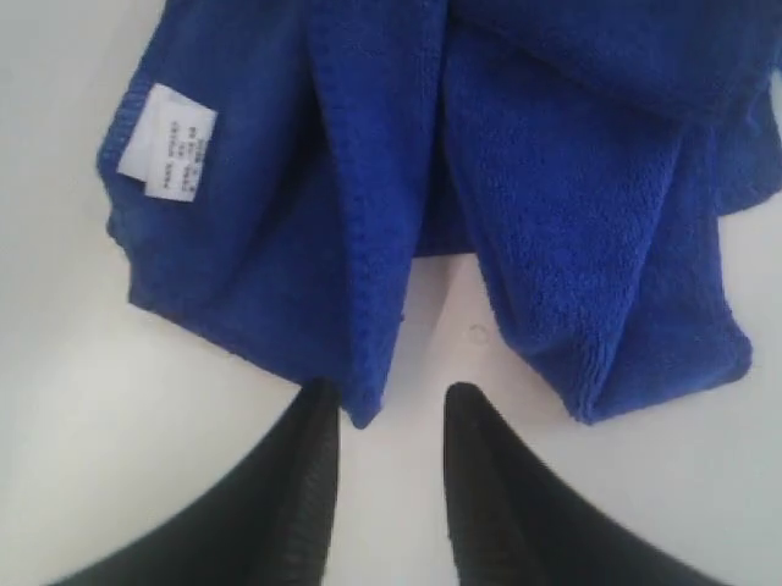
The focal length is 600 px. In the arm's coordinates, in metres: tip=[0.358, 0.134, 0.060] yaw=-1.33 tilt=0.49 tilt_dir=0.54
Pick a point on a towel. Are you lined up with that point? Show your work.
Towel: pixel (488, 182)
Where the gripper would land: (412, 399)
Offset right in the picture ≈ 0.020 m
Offset up in the picture ≈ 0.058 m
Picture right, in the arm's axes = (cos(yaw), sin(yaw)) = (cos(-1.33), sin(-1.33)) = (0.238, -0.971)
Picture up, in the arm's axes = (-sin(yaw), cos(yaw)) = (0.971, 0.238)
Move = offset right × picture right + offset up × picture up = 0.020 × (0.238, -0.971) + 0.058 × (0.971, 0.238) = (0.061, -0.006) m
Goal = tip + move = (0.358, 0.134) + (0.061, -0.006) = (0.419, 0.128) m
Distance to move = √(0.061² + (-0.006)²) = 0.061 m
Lined up (within 0.02 m)? 0.061 ≥ 0.02, so no
